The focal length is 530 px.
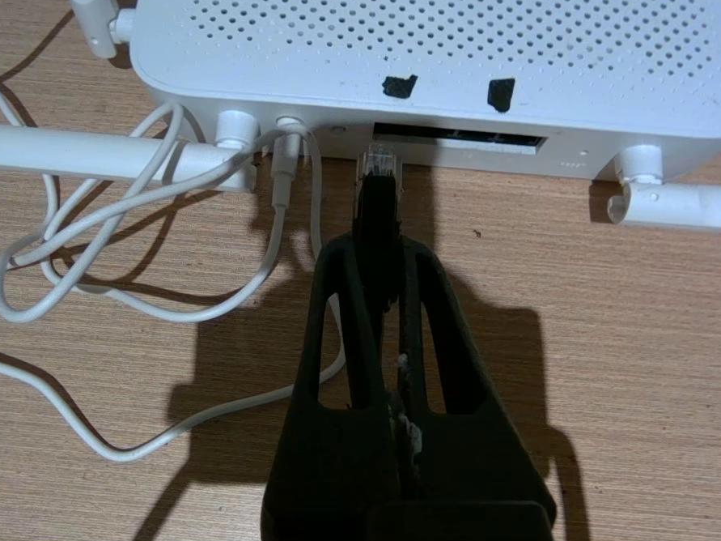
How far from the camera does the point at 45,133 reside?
0.165 meters

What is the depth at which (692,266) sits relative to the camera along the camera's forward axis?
195 millimetres

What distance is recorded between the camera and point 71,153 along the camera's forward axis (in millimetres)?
163

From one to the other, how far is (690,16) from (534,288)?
0.331 ft

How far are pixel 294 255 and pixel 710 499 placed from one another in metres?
0.157

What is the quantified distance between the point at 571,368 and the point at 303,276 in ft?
0.317

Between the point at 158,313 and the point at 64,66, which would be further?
the point at 64,66

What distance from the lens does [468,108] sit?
0.540 ft

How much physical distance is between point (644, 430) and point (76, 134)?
0.210m

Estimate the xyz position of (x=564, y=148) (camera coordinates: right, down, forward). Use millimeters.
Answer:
(68, -41, 180)

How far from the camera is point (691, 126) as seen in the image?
0.548 ft

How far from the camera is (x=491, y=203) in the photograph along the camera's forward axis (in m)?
0.197

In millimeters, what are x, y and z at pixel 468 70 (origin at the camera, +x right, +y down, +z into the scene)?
(34, -63, 167)

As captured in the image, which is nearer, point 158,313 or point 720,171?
point 158,313

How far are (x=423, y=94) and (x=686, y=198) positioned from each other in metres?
0.089

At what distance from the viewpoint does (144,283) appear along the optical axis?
0.592 feet

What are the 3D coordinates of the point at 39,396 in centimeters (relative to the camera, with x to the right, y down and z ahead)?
(-10.7, 4.2, 16.8)

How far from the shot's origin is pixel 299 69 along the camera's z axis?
165 millimetres

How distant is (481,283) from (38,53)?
195mm

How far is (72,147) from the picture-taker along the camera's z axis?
0.164 m
